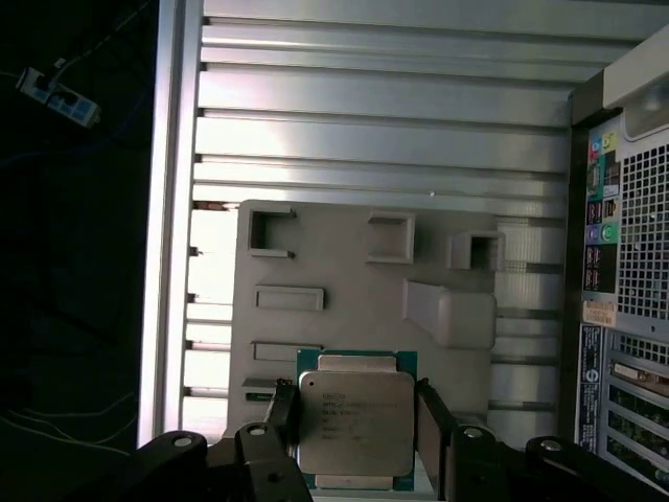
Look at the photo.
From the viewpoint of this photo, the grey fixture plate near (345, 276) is 13.6 in away.
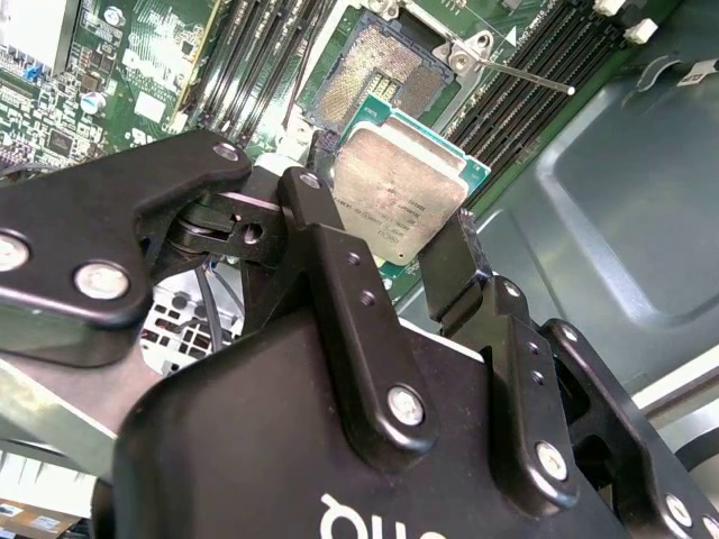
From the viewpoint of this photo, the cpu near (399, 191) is 5.7 in away.
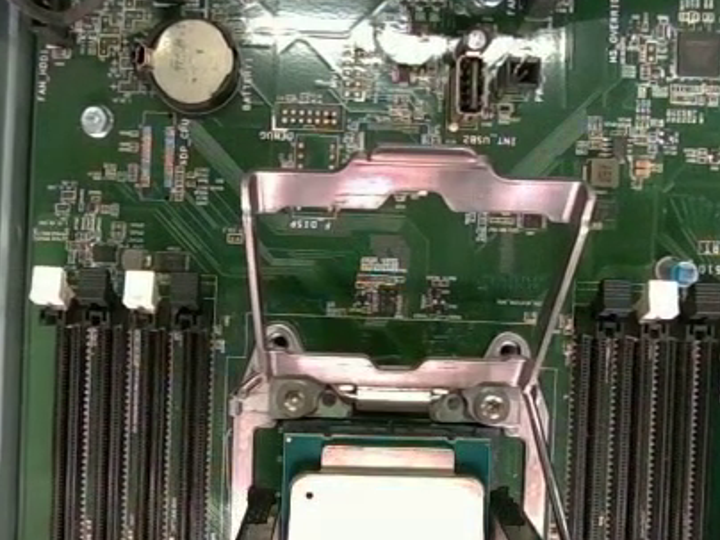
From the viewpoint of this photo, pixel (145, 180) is 6.8 in away.
